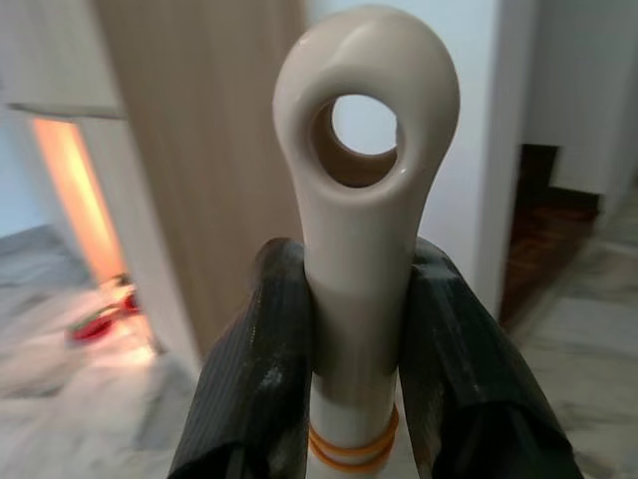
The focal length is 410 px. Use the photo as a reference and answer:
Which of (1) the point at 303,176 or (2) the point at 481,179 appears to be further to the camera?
(2) the point at 481,179

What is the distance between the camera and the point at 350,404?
0.288 feet

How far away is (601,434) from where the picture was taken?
923 millimetres

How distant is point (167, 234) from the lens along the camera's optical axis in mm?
838

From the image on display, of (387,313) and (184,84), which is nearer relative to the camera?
(387,313)

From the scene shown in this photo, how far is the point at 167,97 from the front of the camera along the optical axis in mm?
784

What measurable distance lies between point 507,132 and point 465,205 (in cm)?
15.7

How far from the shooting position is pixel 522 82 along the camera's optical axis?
0.76m

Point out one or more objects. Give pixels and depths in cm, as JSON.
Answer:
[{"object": "broom", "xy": [365, 200], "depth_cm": 6.3}]

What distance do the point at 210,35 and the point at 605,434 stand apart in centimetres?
121.3

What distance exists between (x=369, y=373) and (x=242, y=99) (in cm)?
86.4

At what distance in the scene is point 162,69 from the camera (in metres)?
0.77

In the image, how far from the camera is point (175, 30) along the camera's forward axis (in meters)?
0.77

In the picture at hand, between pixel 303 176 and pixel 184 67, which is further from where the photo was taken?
pixel 184 67

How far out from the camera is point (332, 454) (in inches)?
3.72

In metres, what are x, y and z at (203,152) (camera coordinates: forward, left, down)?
(0.841, 0.242, -0.178)

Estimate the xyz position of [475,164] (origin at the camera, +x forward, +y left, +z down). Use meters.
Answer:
(0.782, -0.296, -0.142)

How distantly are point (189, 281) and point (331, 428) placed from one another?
0.86m
